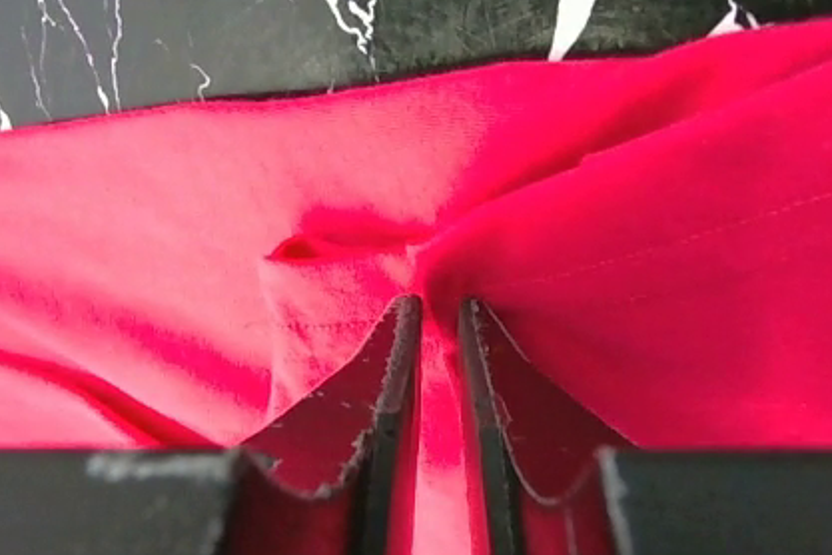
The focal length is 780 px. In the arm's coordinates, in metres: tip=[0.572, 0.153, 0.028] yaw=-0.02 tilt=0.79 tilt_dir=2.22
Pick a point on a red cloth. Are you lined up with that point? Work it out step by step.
Red cloth: at (801, 232)
Spot straight below the gripper: (438, 311)
Gap right in the picture ~ 0.061 m
Gap up in the picture ~ 0.024 m
Picture right, in the arm's axes = (cos(yaw), sin(yaw)) = (cos(-0.02), sin(-0.02)) = (1.000, -0.020)
Picture up, in the arm's axes = (-sin(yaw), cos(yaw)) = (0.020, 1.000)
Move = gap right * picture right + gap up * picture up = 0.061 * (1.000, -0.020) + 0.024 * (0.020, 1.000) = (0.061, 0.023) m
Target = tip + move = (0.572, 0.153) + (0.061, 0.023) = (0.633, 0.176) m
Distance to move = sqrt(0.061**2 + 0.023**2) = 0.065 m
Lined up (within 0.02 m)? 0.065 >= 0.02, so no
